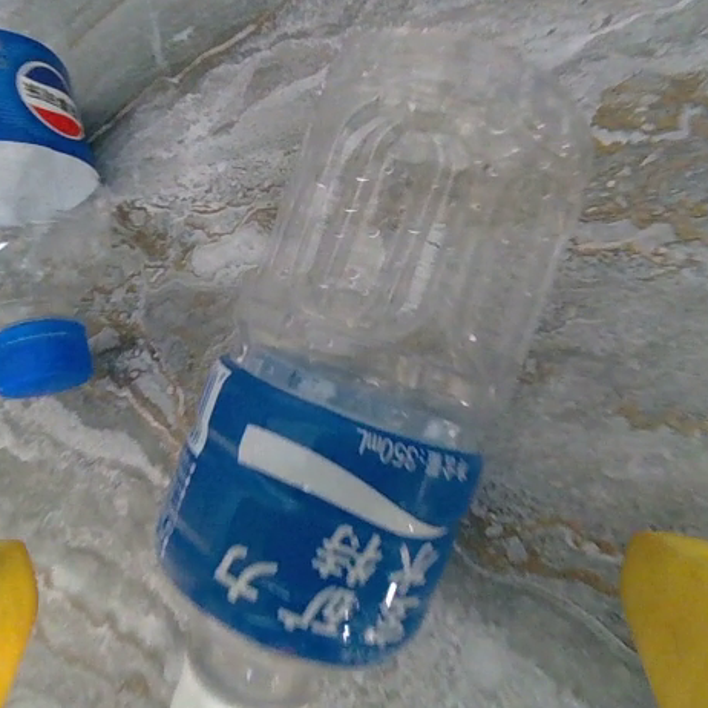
Turning the image 90 degrees counterclockwise, in which half would the blue cap at pixel x=39, y=356 land, top or bottom?
a: bottom b: top
-> a
Want the blue-capped bottle at pixel x=5, y=241 closer to the image centre? Push it from which side, right or left?
a: right b: left
-> b
